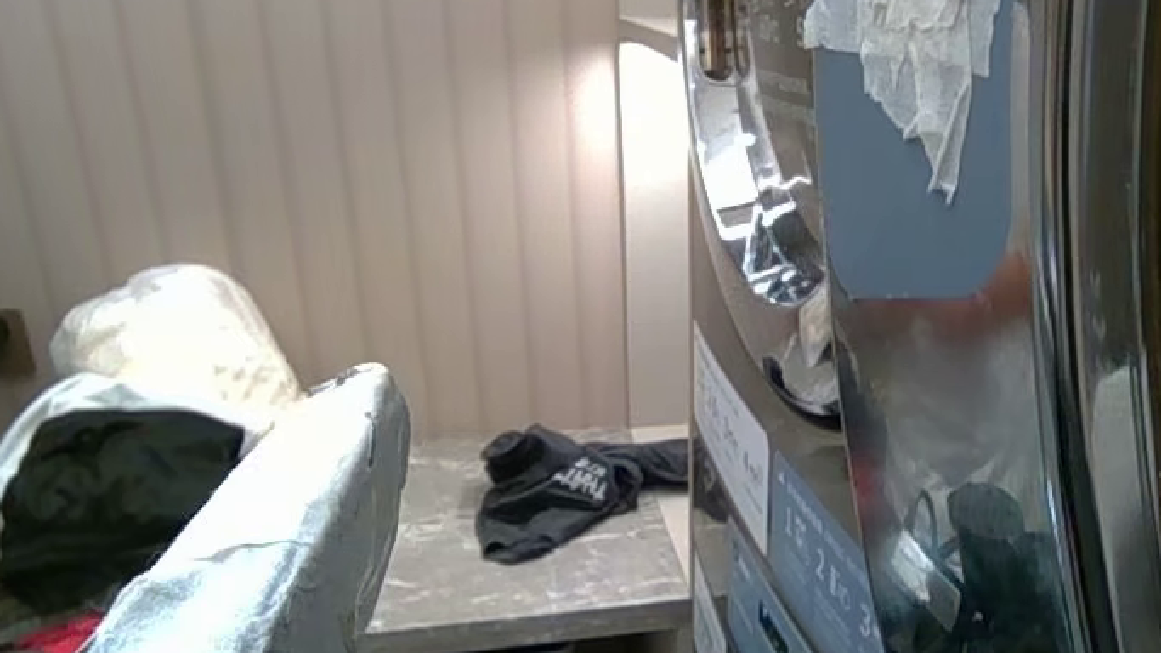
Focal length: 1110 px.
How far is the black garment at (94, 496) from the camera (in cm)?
105.5
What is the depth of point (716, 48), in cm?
78.7
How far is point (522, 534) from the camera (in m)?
1.32
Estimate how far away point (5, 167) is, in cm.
131.8
